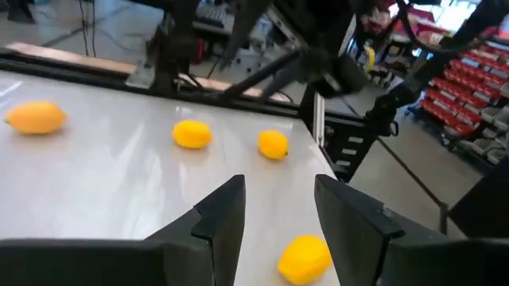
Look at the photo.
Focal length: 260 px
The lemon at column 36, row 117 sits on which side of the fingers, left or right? left
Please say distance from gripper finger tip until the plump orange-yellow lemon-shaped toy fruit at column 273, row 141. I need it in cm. about 38 centimetres
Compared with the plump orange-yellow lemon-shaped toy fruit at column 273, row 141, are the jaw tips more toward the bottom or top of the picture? bottom
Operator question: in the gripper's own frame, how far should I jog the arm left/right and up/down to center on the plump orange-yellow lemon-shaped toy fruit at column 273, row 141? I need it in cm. right by 2 centimetres / down by 10 centimetres
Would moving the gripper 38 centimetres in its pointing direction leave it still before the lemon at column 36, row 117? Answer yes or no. no
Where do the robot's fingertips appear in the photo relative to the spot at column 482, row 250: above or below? above
